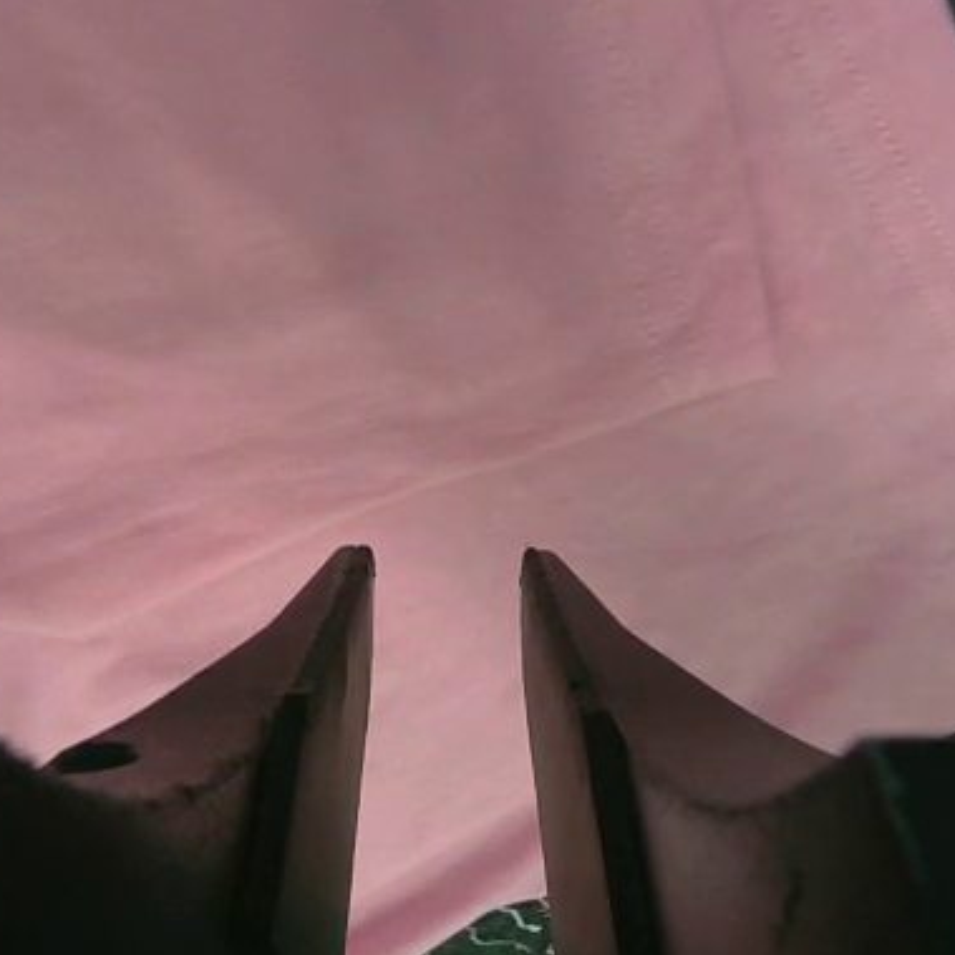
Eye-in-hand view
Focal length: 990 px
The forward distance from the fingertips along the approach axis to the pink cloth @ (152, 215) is 46mm.
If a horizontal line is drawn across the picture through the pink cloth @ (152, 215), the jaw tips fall below it.
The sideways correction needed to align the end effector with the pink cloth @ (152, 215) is 46mm left.
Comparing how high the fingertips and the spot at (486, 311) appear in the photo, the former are lower.
